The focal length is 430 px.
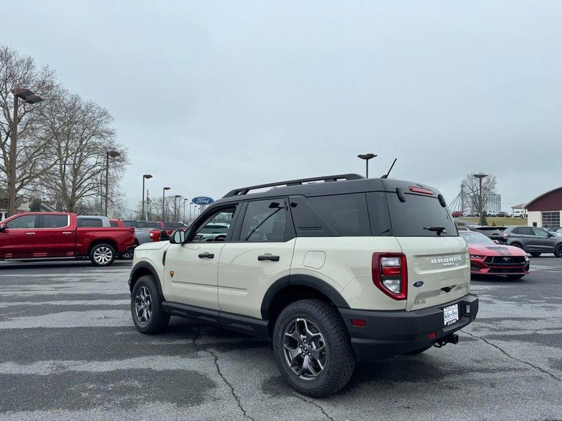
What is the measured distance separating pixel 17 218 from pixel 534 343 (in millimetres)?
14327

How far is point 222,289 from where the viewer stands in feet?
14.7

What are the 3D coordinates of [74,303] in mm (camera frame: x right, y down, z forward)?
(-3750, 1693, 7762)

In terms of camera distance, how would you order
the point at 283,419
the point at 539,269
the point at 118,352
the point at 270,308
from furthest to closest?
the point at 539,269 → the point at 118,352 → the point at 270,308 → the point at 283,419

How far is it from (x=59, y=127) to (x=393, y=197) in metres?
40.3

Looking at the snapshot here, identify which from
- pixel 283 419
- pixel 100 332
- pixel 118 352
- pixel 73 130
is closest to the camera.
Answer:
pixel 283 419

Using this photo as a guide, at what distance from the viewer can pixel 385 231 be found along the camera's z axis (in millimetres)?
3467

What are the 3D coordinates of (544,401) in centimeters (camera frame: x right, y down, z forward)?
(221, 161, 359)

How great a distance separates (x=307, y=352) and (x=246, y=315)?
0.80 meters

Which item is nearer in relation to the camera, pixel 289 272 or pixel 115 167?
pixel 289 272

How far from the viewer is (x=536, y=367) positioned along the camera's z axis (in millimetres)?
4484

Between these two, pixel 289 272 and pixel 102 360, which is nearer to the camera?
pixel 289 272

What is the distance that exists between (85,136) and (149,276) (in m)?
42.5

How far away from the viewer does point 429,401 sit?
3605 mm

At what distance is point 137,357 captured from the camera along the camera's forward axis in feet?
15.4

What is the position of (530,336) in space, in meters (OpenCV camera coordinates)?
(3.34, 1.69, 5.73)

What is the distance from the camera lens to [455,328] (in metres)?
3.80

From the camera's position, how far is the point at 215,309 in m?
4.59

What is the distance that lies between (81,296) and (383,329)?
7080 mm

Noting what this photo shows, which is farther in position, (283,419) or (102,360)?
(102,360)

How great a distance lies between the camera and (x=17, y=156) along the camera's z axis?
118 ft

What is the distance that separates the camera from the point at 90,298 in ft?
27.1

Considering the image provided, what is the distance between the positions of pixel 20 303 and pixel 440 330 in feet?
24.5
